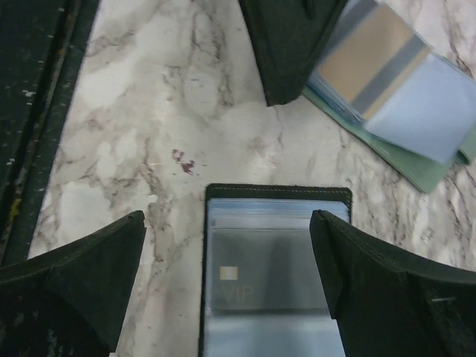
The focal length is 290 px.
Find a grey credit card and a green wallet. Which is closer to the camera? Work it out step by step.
Grey credit card: pixel (263, 268), depth ≈ 18.8 cm
Green wallet: pixel (420, 170), depth ≈ 21.6 cm
Comparison: 18.8 < 21.6
Answer: grey credit card
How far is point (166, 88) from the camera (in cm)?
22.1
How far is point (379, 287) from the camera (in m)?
0.08
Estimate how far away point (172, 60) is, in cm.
22.5
